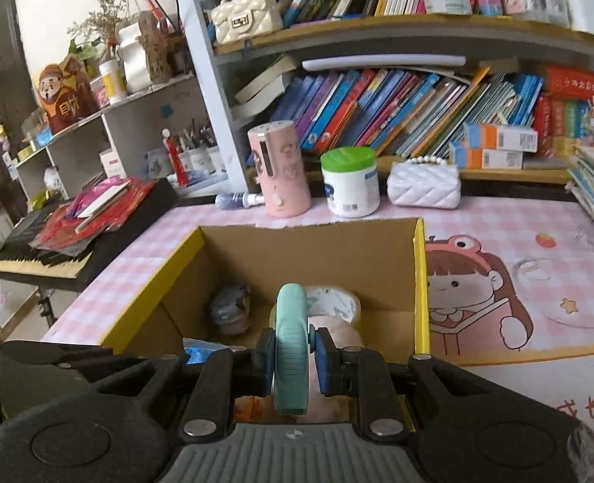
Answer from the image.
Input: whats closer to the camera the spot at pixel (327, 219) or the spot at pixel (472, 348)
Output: The spot at pixel (472, 348)
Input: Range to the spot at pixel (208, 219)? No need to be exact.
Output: 654 millimeters
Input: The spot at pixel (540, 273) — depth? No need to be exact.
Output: 328 millimeters
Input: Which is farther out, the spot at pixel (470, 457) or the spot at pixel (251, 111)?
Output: The spot at pixel (251, 111)
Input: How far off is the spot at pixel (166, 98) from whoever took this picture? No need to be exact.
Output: 926 millimeters
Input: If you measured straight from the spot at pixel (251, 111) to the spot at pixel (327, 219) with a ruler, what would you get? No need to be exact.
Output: 284 millimeters
